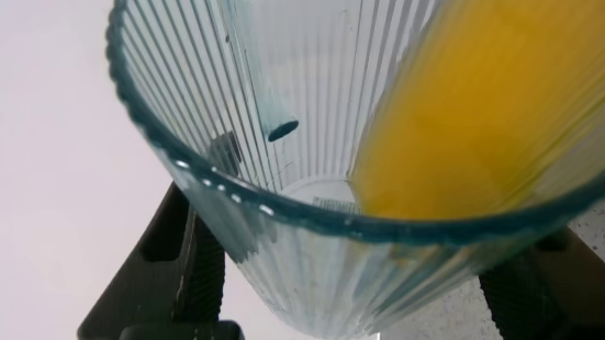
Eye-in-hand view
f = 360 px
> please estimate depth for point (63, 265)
Point (63, 265) appears at a camera distance of 394mm.
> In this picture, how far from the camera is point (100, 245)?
The picture puts point (100, 245) at a depth of 394mm.
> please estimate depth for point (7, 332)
Point (7, 332) is at a depth of 401mm.
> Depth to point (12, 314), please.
The distance between the lens and point (12, 314) is 399mm.
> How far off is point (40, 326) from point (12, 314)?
The distance of point (12, 314) from point (40, 326) is about 31mm.
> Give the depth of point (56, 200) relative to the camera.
The distance from the camera to point (56, 200) is 380mm.
